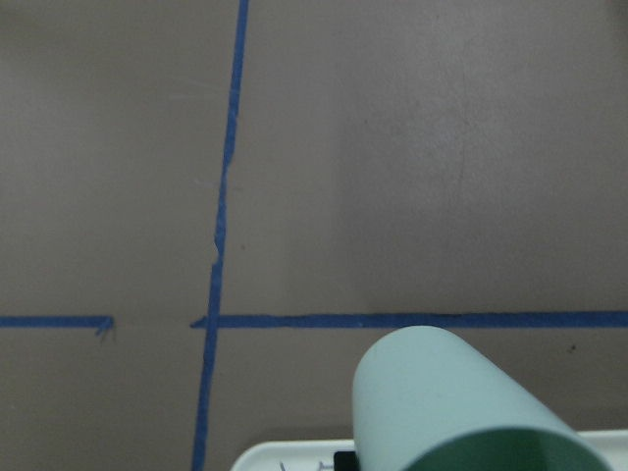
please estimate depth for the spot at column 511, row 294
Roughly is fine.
29 cm
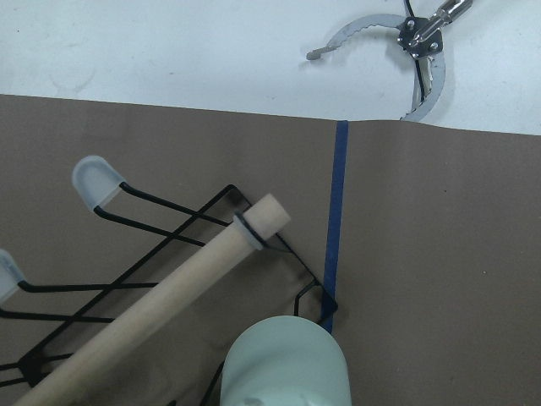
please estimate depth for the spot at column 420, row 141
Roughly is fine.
33 cm
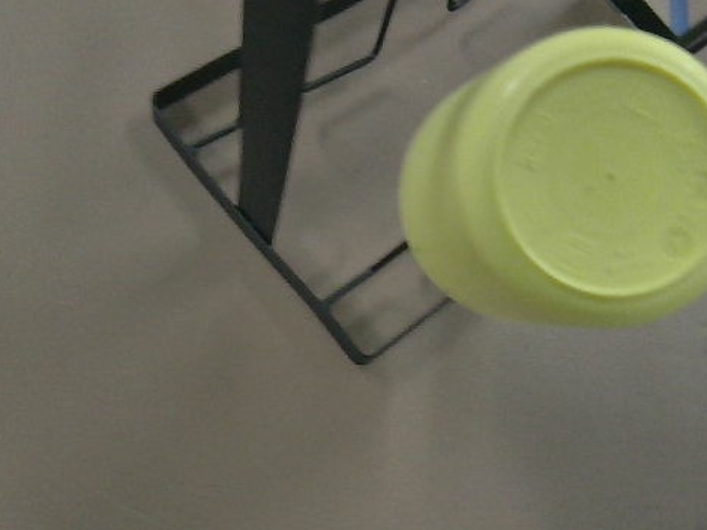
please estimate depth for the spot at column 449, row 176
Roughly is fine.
14 cm
